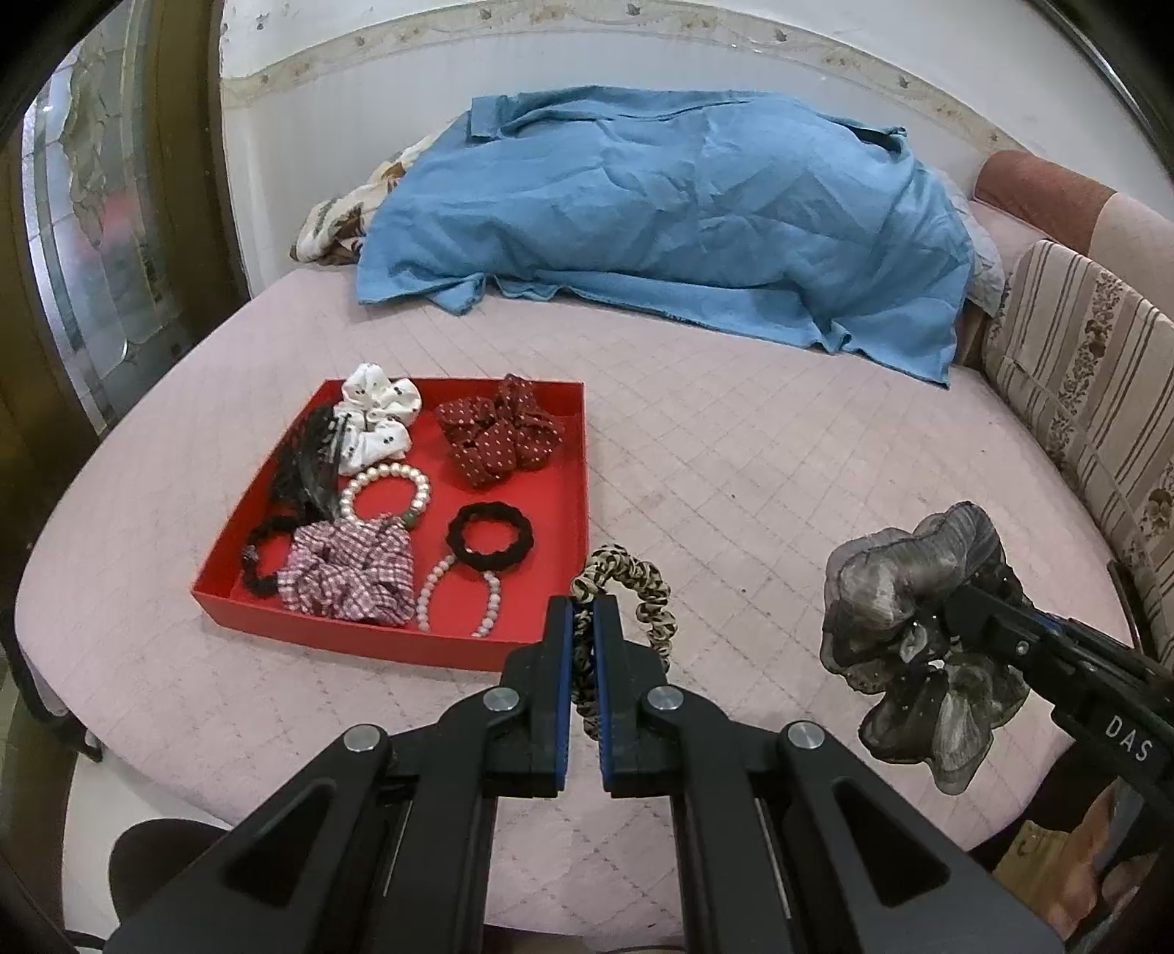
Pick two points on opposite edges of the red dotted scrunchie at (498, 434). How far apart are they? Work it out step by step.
True span ≈ 7.9 cm
Opposite edges: (451, 453), (548, 411)
Span in pixels = √((548 - 451)² + (453 - 411)²) = 106 px
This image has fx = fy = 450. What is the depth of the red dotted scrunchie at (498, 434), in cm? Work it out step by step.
Depth = focal length × true span / span in pixels = 450 × 7.9 / 106 = 33.5 cm
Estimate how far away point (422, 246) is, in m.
0.56
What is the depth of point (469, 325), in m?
0.52
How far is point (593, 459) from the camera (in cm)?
35.3
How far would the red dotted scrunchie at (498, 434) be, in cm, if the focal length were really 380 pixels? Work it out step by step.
Depth = focal length × true span / span in pixels = 380 × 7.9 / 106 = 28.3 cm
